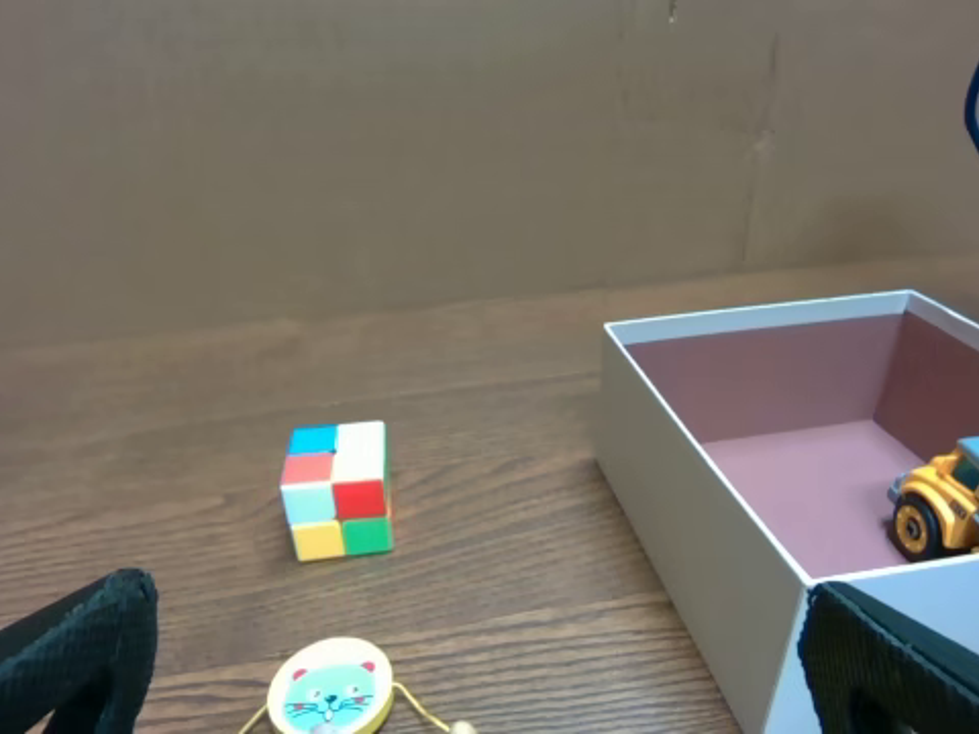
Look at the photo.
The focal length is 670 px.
Hey, how wide's the cube located at (333,482) (centimeters)? Format: JSON
Answer:
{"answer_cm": 5.0}
What depth does the camera see the cube located at (333,482) at (centimeters)? Format: JSON
Answer:
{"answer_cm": 31.6}
If you measured straight from the cube located at (333,482) to the box located at (788,400) with a ruler, what would you get (centimeters)? Format: JSON
Answer:
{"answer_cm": 28.0}
